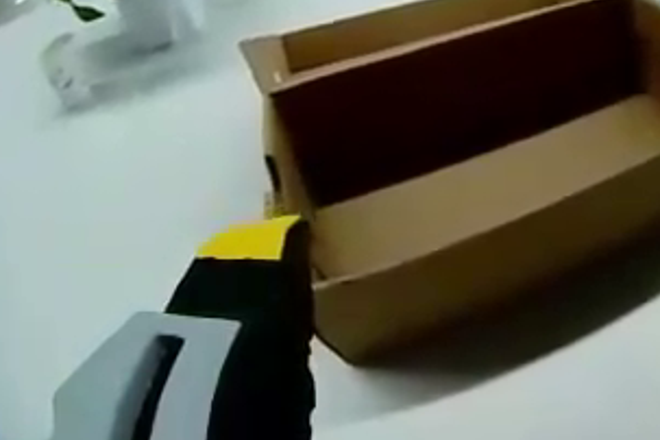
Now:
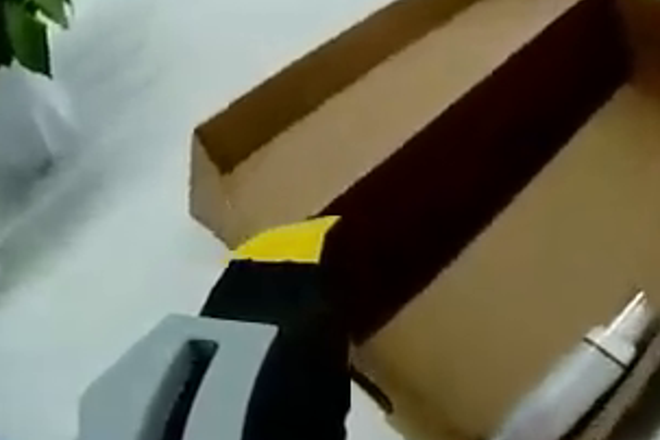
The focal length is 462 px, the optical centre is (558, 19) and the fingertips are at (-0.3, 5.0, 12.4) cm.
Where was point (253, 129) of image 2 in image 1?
[325, 51]
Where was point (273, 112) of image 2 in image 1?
[343, 44]
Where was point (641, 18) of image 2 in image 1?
[651, 31]
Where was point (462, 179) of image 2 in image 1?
[451, 111]
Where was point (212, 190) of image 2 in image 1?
[268, 63]
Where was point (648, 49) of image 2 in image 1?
[656, 60]
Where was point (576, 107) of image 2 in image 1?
[581, 98]
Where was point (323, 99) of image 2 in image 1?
[387, 46]
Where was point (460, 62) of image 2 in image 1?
[484, 27]
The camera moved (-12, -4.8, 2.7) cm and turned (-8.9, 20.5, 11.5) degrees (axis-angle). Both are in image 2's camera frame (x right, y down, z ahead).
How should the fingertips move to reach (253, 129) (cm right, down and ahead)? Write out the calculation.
Match in image 1: (325, 51)
Lens distortion: too large to triangulate
Depth by eye ≈ 27.7 cm
Right of the camera ≈ -22.4 cm
Down from the camera ≈ 8.1 cm
Offset = (right, down, depth) - fingertips = (-22.4, 8.1, 27.7) - (-0.3, 5.0, 12.4) = (-22.1, 3.1, 15.3) cm
If I closed now, would that point be between the fingertips? no
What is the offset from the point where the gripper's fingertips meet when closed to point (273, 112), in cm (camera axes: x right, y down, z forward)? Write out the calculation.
Match in image 1: (343, 44)
Lens distortion: too large to triangulate
Depth by eye ≈ 29.0 cm
Right of the camera ≈ -21.2 cm
Down from the camera ≈ 6.9 cm
Offset = (right, down, depth) - fingertips = (-21.2, 6.9, 29.0) - (-0.3, 5.0, 12.4) = (-20.9, 1.9, 16.6) cm
If I closed now, would that point be between the fingertips? no
